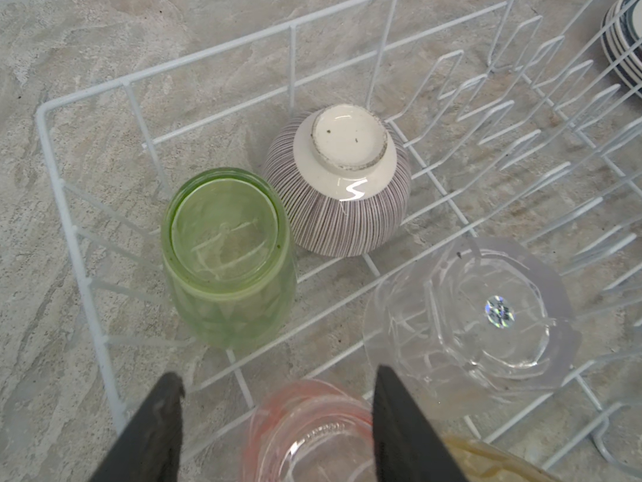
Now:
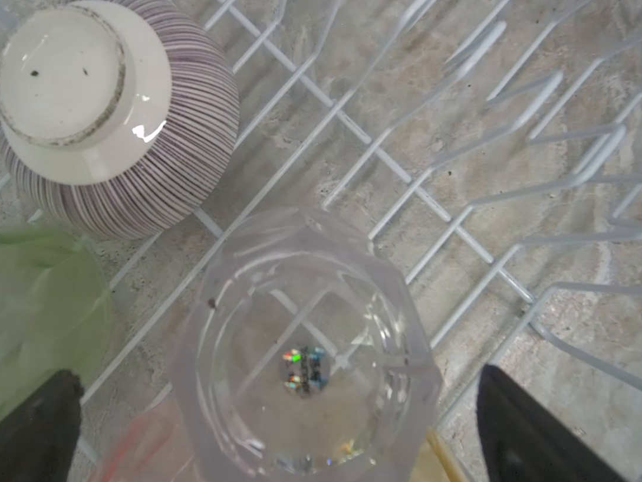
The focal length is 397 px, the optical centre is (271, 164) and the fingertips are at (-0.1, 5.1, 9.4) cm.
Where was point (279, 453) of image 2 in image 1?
[485, 349]
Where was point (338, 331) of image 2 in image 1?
[520, 299]
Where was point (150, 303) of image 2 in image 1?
[302, 313]
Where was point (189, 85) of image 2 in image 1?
[401, 170]
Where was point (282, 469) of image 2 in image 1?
[485, 359]
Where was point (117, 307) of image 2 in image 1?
[289, 302]
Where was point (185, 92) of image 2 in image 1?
[400, 174]
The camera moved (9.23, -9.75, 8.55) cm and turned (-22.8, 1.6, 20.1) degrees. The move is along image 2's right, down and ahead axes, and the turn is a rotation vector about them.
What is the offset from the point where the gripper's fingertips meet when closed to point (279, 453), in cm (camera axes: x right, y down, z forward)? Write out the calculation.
Same point in image 1: (485, 349)
Lens distortion: small
Corrected for the turn = (485, 349) rotated by (22.8, -1.6, -20.1) degrees = (479, 107)
Disparity in y = 107 - 453 = -346 px
Pixels from centre = 107 - 164 = -57 px
Depth = (focal length * move down - pixels from centre * move ahead) / disparity = (397 * (-9.75) - (-57) * 8.55) / (-346) = (-3870.75 - (-487.35)) / (-346) = -3383.4 / (-346) = 9.8 cm
Right of the camera ≈ 0.2 cm
Down from the camera ≈ 6.6 cm
From the fingertips = (right, down, depth) - fingertips = (0.2, 6.6, 9.8) - (-0.1, 5.1, 9.4) = (0.3, 1.5, 0.4) cm
Between the fingers? maybe
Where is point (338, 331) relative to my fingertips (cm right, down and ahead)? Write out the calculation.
Same point in image 1: (520, 299)
Lens distortion: small
Corrected for the turn = (520, 299) rotated by (22.8, -1.6, -20.1) degrees = (505, 50)
Disparity in y = 50 - 331 = -281 px
Pixels from centre = 50 - 164 = -114 px
Depth = (focal length * move down - pixels from centre * move ahead) / disparity = (397 * (-9.75) - (-114) * 8.55) / (-281) = (-3870.75 - (-974.7)) / (-281) = -2896.05 / (-281) = 10.3 cm
Right of the camera ≈ 1.7 cm
Down from the camera ≈ 4.0 cm
From the fingertips = (right, down, depth) - fingertips = (1.7, 4.0, 10.3) - (-0.1, 5.1, 9.4) = (1.8, -1.1, 0.9) cm
Between the fingers? maybe
